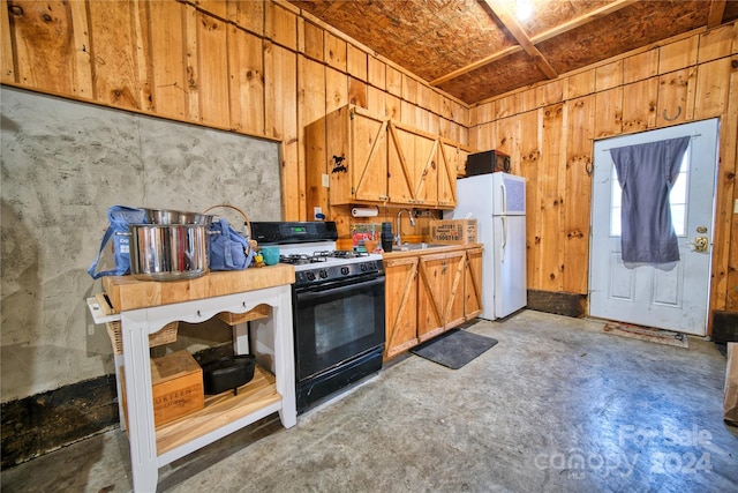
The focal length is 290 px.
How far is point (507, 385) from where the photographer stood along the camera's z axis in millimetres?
2297

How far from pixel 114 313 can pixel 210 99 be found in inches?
64.6

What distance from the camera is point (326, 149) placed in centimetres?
270

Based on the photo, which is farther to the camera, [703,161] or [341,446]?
[703,161]

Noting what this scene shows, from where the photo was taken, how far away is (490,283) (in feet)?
12.2

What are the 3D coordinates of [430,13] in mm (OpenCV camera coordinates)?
(558, -2107, 2666)

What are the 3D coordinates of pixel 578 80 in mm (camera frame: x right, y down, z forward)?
(2652, -2104, 3734)

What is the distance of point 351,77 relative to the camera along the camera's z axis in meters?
3.10

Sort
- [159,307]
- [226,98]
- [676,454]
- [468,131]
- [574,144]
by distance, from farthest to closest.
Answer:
[468,131] > [574,144] > [226,98] > [676,454] > [159,307]

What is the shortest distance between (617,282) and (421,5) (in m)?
3.76

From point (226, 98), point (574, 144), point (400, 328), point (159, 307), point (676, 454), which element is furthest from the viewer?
point (574, 144)

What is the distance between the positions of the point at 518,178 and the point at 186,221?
3.89m

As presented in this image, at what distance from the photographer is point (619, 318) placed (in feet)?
11.8

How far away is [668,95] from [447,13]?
8.63 ft

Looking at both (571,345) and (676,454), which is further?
(571,345)

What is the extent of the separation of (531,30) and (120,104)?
360 cm

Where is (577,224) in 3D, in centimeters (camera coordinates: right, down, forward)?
(271, -29, 384)

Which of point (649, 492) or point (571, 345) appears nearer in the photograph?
point (649, 492)

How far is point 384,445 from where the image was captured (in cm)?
169

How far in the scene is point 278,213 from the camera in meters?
2.55

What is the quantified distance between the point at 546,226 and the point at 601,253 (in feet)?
2.29

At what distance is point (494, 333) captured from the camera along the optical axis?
336 centimetres

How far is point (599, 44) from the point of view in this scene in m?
3.21
